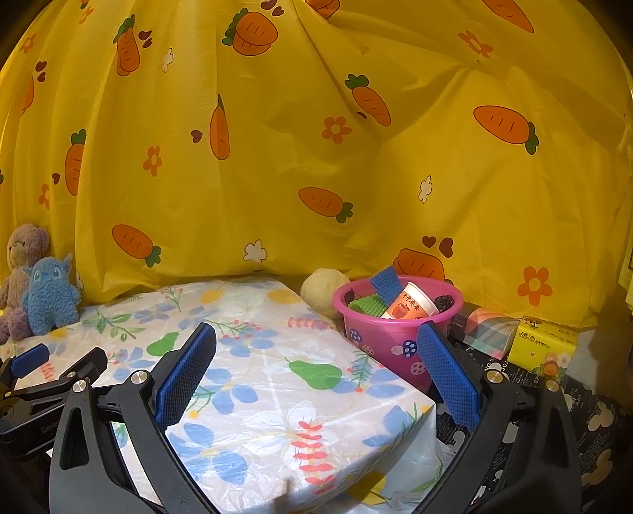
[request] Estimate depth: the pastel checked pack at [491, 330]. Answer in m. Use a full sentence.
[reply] Measured from the camera, the pastel checked pack at [491, 330] is 0.387 meters away.
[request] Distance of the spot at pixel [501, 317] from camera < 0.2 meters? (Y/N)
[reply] N
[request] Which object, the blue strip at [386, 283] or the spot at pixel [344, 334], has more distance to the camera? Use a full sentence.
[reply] Checking the blue strip at [386, 283] against the spot at pixel [344, 334], the farther from the camera turns out to be the spot at pixel [344, 334].
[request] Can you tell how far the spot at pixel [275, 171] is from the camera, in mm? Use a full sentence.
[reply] From the lens, the spot at pixel [275, 171] is about 658 millimeters away.
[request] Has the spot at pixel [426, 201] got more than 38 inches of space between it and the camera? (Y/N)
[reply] N
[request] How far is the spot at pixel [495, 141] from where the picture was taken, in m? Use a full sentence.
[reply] The distance between the lens and the spot at pixel [495, 141] is 0.363 meters.
